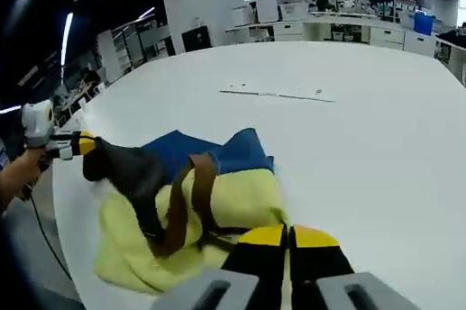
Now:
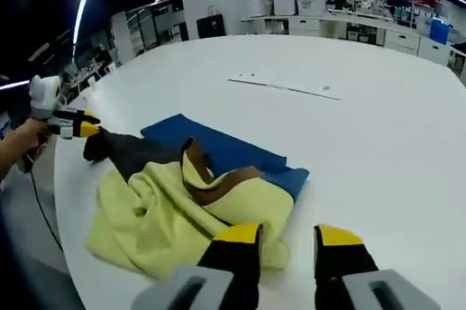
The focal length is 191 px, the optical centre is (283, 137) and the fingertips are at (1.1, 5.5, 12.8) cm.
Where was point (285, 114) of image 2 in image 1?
[279, 121]
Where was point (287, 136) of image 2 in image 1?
[284, 142]
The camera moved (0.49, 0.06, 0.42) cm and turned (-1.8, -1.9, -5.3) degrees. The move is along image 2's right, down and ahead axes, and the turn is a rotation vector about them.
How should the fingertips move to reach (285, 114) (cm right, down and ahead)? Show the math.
Same point in image 1: (279, 121)
Lens distortion: small
Without the rotation = (279, 121) rotated by (1.8, 1.9, 5.3) degrees = (287, 115)
Shift in x = 287 - 285 = 2 px, too small to triangulate
Depth ≈ 33.8 cm
Right of the camera = (x - centre x) · depth / focal length = (285 - 283) · 33.8 / 191 = 0.4 cm
Down from the camera = (y - centre y) · depth / focal length = (114 - 137) · 33.8 / 191 = -4.1 cm
From the fingertips = (right, down, depth) - fingertips = (0.4, -4.1, 33.8) - (1.1, 5.5, 12.8) = (-0.7, -9.6, 21.0) cm
Between the fingers? no
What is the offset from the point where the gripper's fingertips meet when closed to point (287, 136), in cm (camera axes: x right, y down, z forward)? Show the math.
Same point in image 1: (284, 142)
Lens distortion: small
Without the rotation = (284, 142) rotated by (1.8, 1.9, 5.3) degrees = (290, 136)
Shift in x = 290 - 287 = 3 px, too small to triangulate
Depth ≈ 29.2 cm
Right of the camera = (x - centre x) · depth / focal length = (287 - 283) · 29.2 / 191 = 0.6 cm
Down from the camera = (y - centre y) · depth / focal length = (136 - 137) · 29.2 / 191 = -0.2 cm
From the fingertips = (right, down, depth) - fingertips = (0.6, -0.2, 29.2) - (1.1, 5.5, 12.8) = (-0.5, -5.7, 16.4) cm
Between the fingers? no
